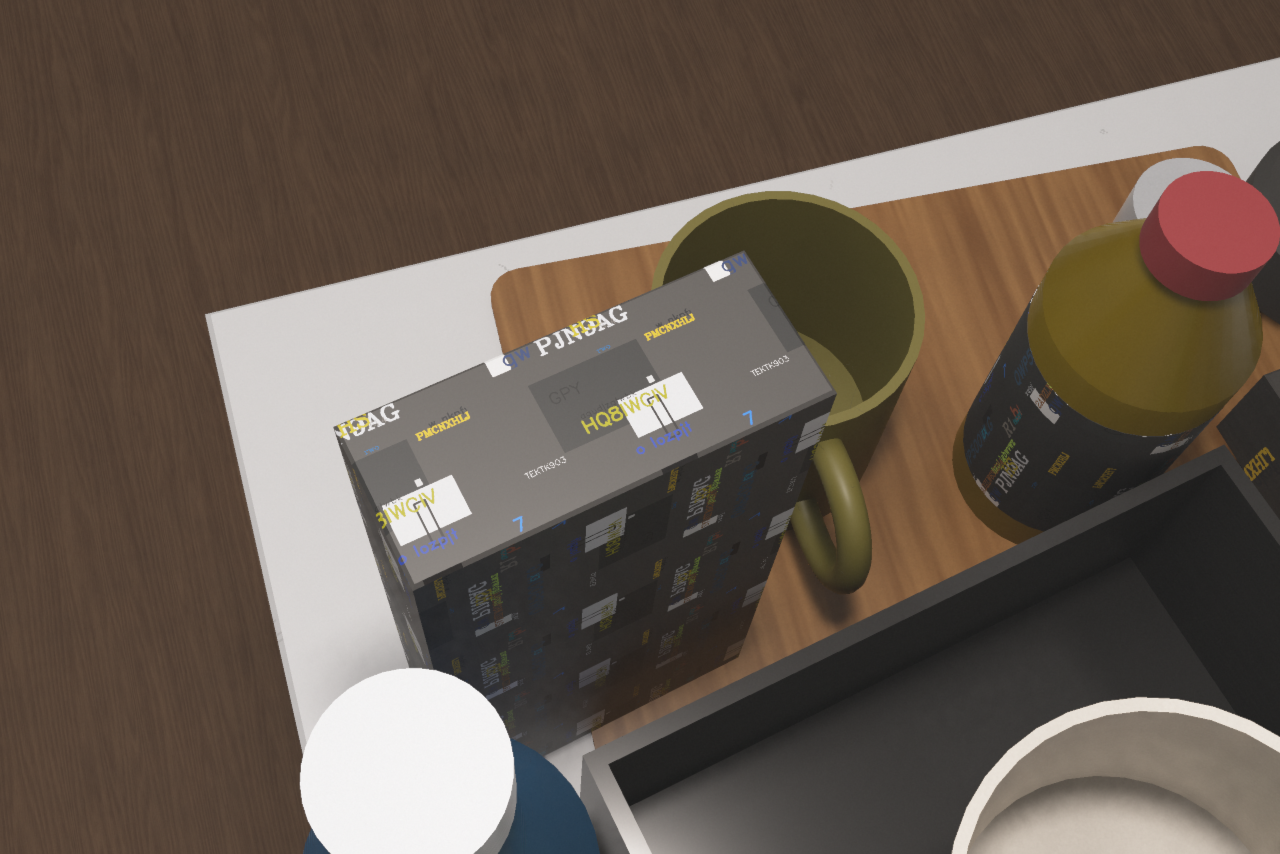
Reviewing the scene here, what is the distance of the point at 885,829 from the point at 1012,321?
0.186 meters

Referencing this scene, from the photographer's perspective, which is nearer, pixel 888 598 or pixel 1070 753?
pixel 1070 753

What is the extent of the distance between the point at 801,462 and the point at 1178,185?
0.126m

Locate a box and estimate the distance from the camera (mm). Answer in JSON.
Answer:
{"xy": [594, 501], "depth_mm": 278}

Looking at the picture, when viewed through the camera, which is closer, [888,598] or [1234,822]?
[1234,822]

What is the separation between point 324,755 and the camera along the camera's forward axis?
0.678 ft

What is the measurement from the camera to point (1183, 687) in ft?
1.485

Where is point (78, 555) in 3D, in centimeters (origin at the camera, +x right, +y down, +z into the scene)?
(-50.7, 11.6, 131.7)

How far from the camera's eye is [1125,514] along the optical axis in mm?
403

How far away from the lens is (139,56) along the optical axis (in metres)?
1.567

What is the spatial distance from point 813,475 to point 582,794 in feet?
0.378

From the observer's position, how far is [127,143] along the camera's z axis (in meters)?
1.516

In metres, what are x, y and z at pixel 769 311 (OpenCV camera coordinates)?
(0.027, -0.024, 0.299)

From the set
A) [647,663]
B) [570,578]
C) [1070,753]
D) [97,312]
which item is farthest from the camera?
[97,312]

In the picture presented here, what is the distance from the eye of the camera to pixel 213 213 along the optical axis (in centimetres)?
148.4

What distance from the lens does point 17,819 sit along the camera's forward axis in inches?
47.77

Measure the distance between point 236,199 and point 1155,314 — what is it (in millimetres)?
1265

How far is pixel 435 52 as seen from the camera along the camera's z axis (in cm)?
158.9
